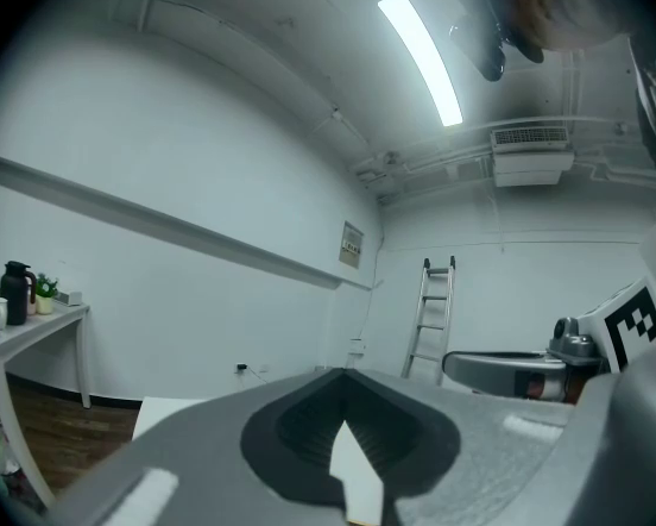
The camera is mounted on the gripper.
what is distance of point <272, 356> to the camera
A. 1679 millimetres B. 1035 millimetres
A.
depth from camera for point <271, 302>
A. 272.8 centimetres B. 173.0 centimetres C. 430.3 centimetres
B.
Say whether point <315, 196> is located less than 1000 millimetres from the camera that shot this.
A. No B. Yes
A.
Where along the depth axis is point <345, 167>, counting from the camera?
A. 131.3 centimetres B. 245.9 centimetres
B.
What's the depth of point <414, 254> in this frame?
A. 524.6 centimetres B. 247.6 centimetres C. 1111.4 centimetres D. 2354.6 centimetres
B.
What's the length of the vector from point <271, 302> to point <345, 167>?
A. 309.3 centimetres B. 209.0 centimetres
B.
